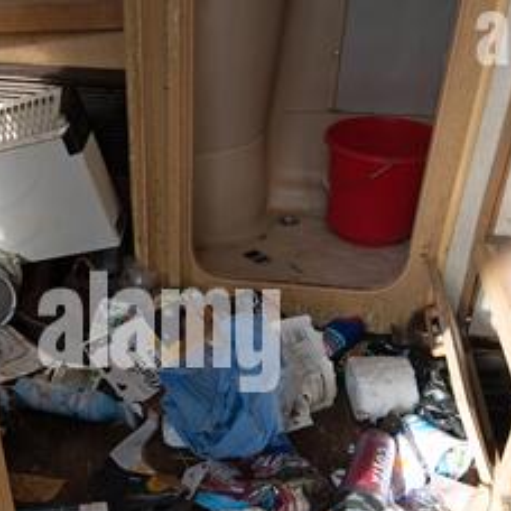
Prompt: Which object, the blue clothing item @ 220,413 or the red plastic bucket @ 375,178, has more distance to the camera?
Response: the red plastic bucket

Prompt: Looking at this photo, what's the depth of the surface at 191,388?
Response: 179.8 centimetres

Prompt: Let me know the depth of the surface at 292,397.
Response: 184.2 centimetres

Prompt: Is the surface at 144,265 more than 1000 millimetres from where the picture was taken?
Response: yes

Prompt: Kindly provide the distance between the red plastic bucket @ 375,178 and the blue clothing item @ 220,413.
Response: 77.7 centimetres

